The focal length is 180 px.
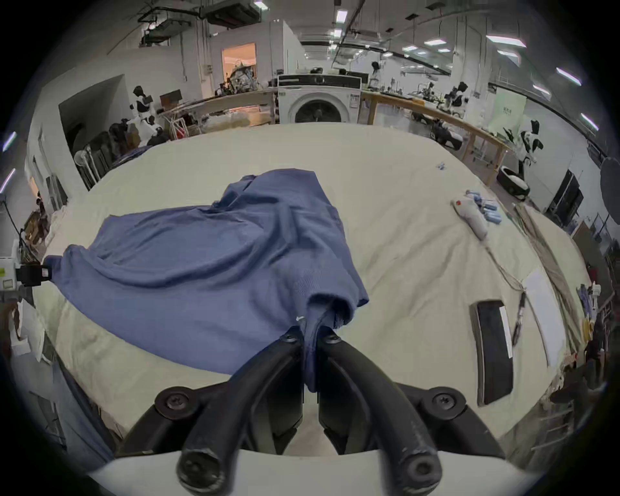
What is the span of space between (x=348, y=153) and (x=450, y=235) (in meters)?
0.375

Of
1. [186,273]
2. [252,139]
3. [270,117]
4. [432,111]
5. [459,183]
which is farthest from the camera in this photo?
[270,117]

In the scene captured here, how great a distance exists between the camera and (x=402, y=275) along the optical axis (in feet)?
0.796

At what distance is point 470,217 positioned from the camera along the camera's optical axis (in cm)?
31.0

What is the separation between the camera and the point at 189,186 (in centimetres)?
40.3

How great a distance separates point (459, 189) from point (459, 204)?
142 millimetres

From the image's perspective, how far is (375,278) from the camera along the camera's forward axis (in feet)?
0.792

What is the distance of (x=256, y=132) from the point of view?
678 millimetres

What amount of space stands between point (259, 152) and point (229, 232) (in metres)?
0.373

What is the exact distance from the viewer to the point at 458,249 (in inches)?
10.58

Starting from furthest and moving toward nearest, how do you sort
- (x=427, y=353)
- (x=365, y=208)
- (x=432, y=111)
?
(x=432, y=111) > (x=365, y=208) > (x=427, y=353)

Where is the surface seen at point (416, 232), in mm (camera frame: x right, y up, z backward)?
(192, 28, -296)

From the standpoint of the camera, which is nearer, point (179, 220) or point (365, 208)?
point (179, 220)

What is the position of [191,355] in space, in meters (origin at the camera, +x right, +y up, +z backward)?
(-0.123, -0.111, -0.143)

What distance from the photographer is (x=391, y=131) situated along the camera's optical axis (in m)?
0.745

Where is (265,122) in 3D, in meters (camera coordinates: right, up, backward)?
(-0.395, 1.124, -1.362)

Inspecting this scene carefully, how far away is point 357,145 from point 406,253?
460 millimetres

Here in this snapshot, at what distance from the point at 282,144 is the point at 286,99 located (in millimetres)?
879

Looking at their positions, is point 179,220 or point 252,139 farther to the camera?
point 252,139

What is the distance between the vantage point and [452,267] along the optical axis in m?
0.245

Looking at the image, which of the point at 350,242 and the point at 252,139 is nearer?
the point at 350,242

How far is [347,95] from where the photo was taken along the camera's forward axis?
99.1cm

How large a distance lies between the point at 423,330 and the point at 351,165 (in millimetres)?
420
